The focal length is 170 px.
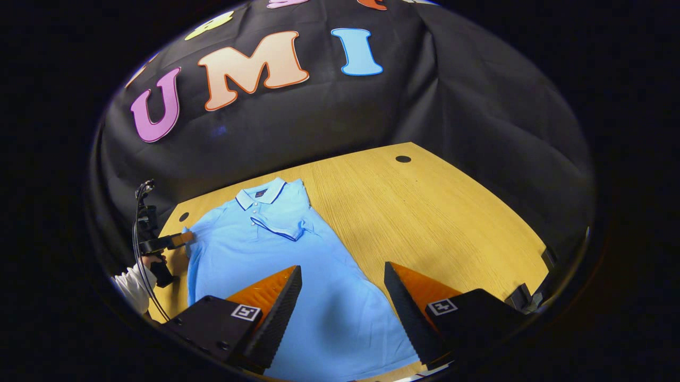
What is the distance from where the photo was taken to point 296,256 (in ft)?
0.947

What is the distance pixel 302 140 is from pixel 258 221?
1.142 feet

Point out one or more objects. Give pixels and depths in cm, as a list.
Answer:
- tabletop (425, 212): 33.7 cm
- shirt (255, 249): 30.4 cm

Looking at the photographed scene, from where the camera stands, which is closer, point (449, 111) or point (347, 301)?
point (347, 301)

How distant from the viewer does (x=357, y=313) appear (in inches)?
7.49

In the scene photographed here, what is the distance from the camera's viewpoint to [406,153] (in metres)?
0.589

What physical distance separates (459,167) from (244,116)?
0.956m

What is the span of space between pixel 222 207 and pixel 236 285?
1.003 ft

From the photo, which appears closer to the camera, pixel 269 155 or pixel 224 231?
pixel 224 231

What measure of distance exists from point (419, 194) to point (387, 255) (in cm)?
20.5

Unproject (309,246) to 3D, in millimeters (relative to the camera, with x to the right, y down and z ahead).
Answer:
(-59, 110, 306)

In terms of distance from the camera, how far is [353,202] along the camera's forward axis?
39.7 centimetres

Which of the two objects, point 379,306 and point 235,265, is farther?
point 235,265

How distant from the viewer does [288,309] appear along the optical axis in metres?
0.087

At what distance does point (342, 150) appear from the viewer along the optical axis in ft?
2.061

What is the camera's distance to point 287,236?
32.3 centimetres

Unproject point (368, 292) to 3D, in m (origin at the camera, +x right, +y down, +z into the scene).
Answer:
(0.043, 0.168, 0.218)

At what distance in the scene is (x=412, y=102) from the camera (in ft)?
1.926
